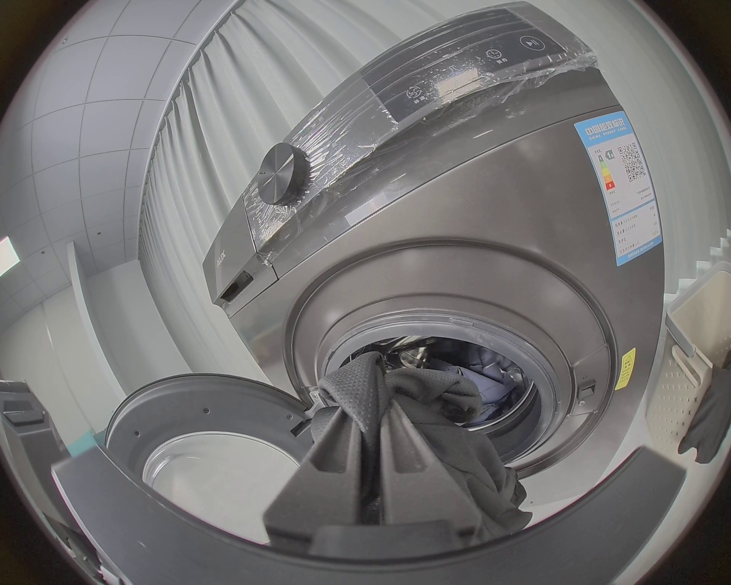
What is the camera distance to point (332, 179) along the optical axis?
14.5 cm

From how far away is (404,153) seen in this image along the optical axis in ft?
0.401

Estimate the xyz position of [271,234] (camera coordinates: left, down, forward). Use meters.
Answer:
(0.099, -0.060, 0.191)

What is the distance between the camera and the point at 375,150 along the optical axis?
124 millimetres

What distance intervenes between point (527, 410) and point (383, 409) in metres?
0.306

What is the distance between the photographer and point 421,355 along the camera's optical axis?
57.1 centimetres

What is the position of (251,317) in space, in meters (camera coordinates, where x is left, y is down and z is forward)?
(0.184, 0.042, 0.290)

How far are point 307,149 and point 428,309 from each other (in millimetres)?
182

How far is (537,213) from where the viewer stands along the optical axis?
10.5 cm

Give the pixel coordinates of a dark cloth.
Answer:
[711, 419]

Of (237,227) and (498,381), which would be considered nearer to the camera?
(237,227)

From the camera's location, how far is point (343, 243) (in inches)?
6.78

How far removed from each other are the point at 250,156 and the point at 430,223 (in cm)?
106.6

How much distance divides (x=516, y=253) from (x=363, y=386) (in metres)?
0.138

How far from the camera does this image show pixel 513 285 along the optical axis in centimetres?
13.5

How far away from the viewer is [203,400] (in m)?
0.209

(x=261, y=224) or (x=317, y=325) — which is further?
(x=317, y=325)

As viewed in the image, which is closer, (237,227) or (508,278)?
(508,278)
